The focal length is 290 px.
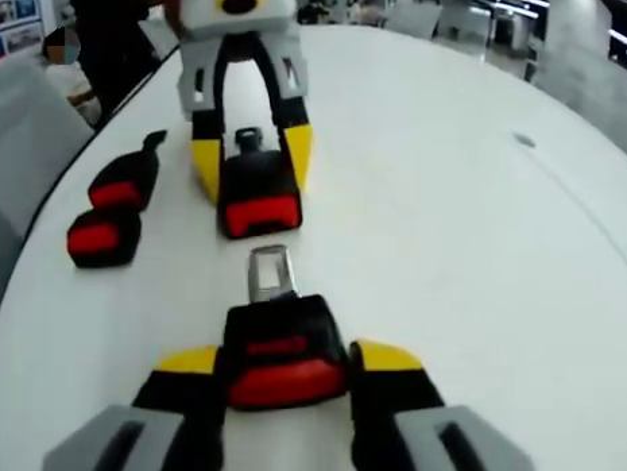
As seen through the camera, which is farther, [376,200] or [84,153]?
[84,153]

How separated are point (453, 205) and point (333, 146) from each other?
125mm

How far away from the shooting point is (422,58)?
0.65 m

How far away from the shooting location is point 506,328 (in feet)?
0.44

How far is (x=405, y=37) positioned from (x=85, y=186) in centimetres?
138.0

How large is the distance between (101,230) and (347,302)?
0.504ft

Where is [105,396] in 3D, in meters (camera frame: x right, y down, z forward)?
(-0.102, 0.085, 0.099)

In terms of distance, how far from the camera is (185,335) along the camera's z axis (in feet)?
0.43

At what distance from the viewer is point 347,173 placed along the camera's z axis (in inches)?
9.13

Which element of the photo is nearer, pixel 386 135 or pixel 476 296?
pixel 476 296

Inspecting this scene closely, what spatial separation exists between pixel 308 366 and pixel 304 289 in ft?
0.20

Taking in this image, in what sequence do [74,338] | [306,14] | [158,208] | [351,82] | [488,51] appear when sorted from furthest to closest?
[306,14]
[488,51]
[351,82]
[158,208]
[74,338]

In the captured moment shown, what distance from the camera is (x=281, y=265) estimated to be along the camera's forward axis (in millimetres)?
158

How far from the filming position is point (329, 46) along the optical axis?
70.8 centimetres

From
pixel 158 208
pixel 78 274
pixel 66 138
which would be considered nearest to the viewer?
pixel 78 274

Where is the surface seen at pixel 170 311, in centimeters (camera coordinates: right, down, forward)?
(-7.8, 4.3, 14.0)

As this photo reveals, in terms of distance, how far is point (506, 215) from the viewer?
0.20m

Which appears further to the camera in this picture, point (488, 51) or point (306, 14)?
point (306, 14)

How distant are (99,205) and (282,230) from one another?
0.14 meters

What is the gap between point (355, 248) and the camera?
0.17 meters

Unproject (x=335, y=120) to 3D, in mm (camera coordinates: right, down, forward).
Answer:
(27, -130, 307)

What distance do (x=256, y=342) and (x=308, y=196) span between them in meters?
0.13

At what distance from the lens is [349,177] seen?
0.23 m
